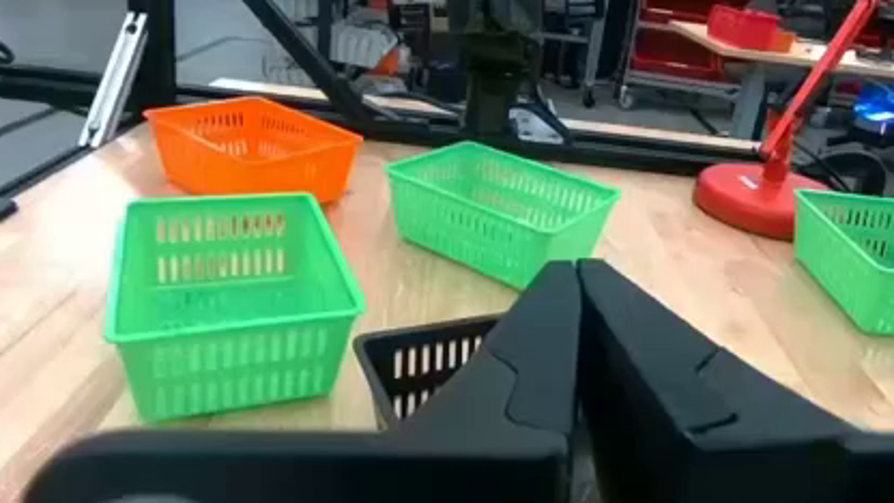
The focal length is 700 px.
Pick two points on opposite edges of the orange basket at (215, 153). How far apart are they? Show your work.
True size ≈ 15.7 cm
Opposite edges: (158, 142), (353, 152)
Size in the image = √((353 - 158)² + (152 - 142)²) = 195 px
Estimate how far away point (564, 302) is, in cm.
8.7
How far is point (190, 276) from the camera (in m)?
0.421
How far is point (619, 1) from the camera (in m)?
3.630
